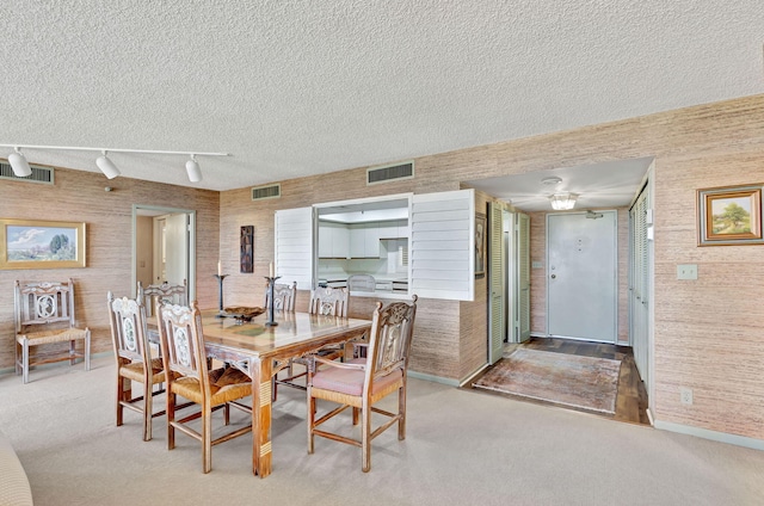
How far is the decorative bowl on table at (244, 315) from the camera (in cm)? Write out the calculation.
Edge pixels: (223, 311), (265, 311)
True size ≈ 36.1 cm
Size in pixels = 265 - 223 = 42 px
Focal length ≈ 370 px
Depth = focal length * true size / size in pixels = 370 * 36.1 / 42 = 318.0 cm
